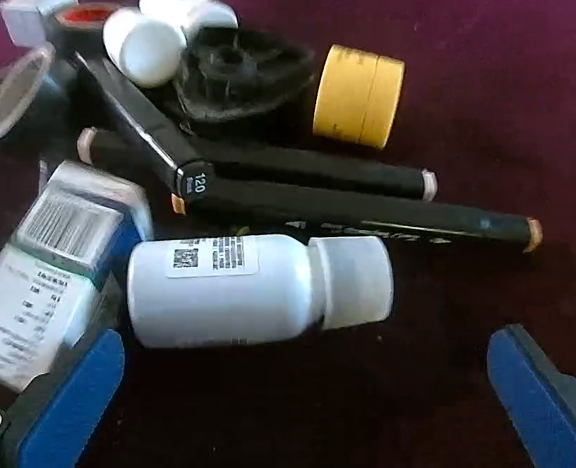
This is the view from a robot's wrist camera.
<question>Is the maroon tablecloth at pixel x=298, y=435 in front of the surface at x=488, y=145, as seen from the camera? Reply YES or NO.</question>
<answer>YES</answer>
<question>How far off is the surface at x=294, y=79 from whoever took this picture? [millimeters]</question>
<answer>181</answer>
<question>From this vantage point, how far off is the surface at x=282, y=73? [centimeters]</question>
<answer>17.9</answer>
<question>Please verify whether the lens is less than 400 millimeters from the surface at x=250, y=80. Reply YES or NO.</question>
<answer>YES</answer>
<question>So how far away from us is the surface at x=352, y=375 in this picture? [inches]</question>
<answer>5.5</answer>
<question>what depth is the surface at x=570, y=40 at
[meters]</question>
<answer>0.265</answer>
